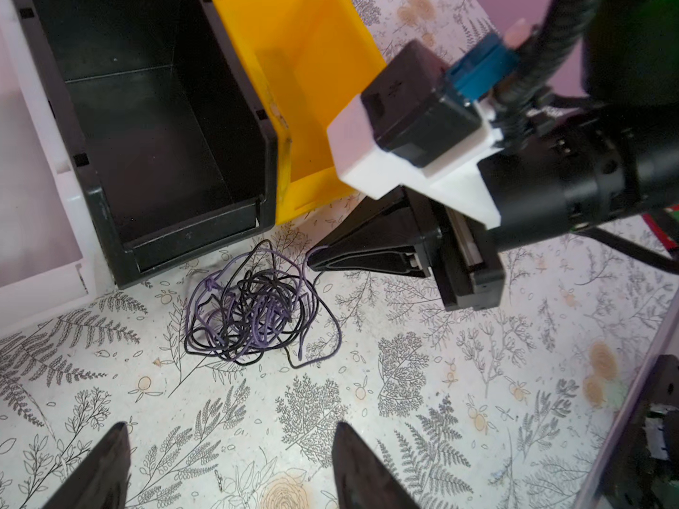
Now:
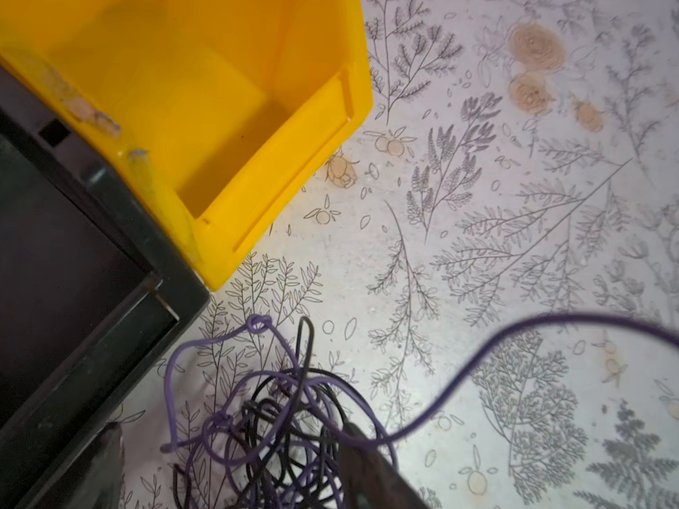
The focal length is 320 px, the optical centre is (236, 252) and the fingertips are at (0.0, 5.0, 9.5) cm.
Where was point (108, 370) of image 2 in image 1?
[220, 227]
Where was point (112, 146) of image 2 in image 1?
[282, 132]
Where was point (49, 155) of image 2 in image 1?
[254, 122]
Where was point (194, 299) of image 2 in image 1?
[269, 220]
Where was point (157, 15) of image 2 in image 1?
[289, 69]
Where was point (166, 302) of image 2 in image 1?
[260, 213]
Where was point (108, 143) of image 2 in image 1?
[281, 130]
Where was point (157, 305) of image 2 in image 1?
[255, 212]
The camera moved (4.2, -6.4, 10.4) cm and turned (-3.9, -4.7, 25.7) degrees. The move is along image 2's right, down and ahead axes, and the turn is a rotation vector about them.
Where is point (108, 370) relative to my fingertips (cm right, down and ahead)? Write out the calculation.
Match in image 1: (220, 227)
Lens distortion: small, but non-square pixels can throw off triangulation
Depth by eye ≈ 10.8 cm
Right of the camera ≈ -4.3 cm
Down from the camera ≈ 3.7 cm
Offset = (right, down, depth) − fingertips = (-4.3, 3.7, 10.8) − (0.0, 5.0, 9.5) = (-4.3, -1.3, 1.3) cm
Between the fingers? no
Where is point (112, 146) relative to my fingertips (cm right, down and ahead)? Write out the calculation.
Match in image 1: (282, 132)
Lens distortion: small
Corrected for the turn = (282, 132) rotated by (3.9, 4.7, -25.7) degrees = (246, 92)
Disparity in x = 246 − 112 = 134 px
Pixels from centre = 246 − 236 = 10 px
Depth = (focal length × move right − pixels from centre × move ahead) / disparity = (320 × 4.2 − 10 × 10.4) / 134 = (1344 − 104) / 134 = 1240 / 134 = 9.3 cm
Right of the camera ≈ -3.6 cm
Down from the camera ≈ -2.9 cm
Offset = (right, down, depth) − fingertips = (-3.6, -2.9, 9.3) − (0.0, 5.0, 9.5) = (-3.6, -7.9, -0.2) cm
Between the fingers? no
